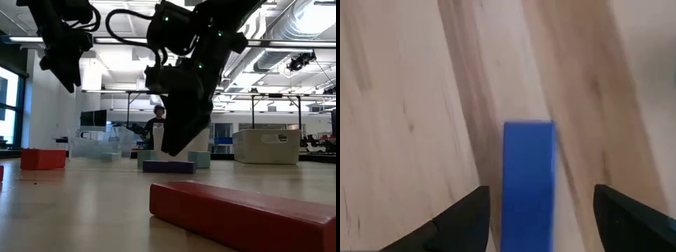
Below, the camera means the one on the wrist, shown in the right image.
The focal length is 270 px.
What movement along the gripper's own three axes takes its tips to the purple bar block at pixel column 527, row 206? That's 0.3 inches to the left, 0.5 inches down and 0.4 inches forward.
